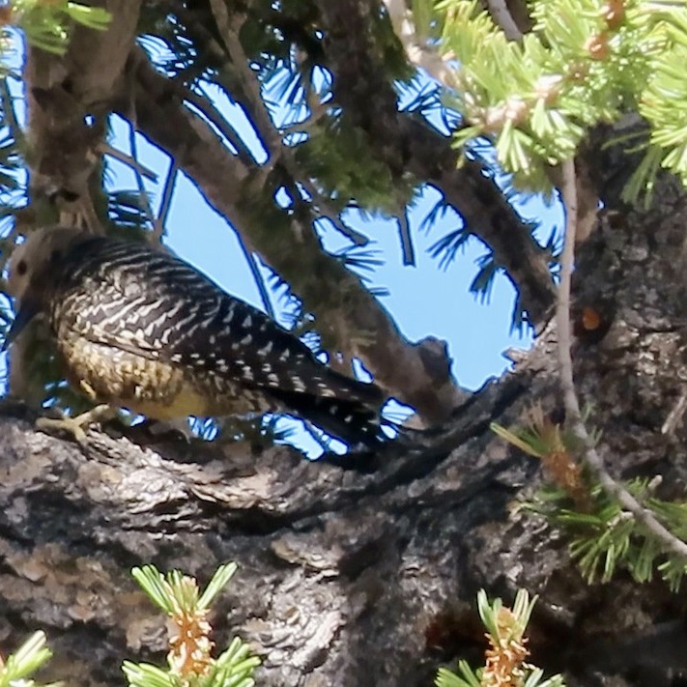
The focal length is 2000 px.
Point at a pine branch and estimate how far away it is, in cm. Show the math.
Position in the image: (288, 248)
Endpoints: (131, 57), (447, 415)
Size in the image = √((447 - 131)² + (415 - 57)²) = 478 px
Actual size ≈ 23.5 cm
Distance = focal length × actual size / size in the image = 2000 × 23.5 / 478 = 98.3 cm
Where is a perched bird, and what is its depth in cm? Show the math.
Position in the image: (174, 338)
Endpoints: (11, 271), (379, 425)
Size in the image = √((379 - 11)² + (425 - 271)²) = 399 px
Actual size ≈ 19.2 cm
Distance = focal length × actual size / size in the image = 2000 × 19.2 / 399 = 96.2 cm
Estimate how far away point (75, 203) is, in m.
1.041
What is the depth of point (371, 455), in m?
0.823
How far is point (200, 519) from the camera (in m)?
0.803
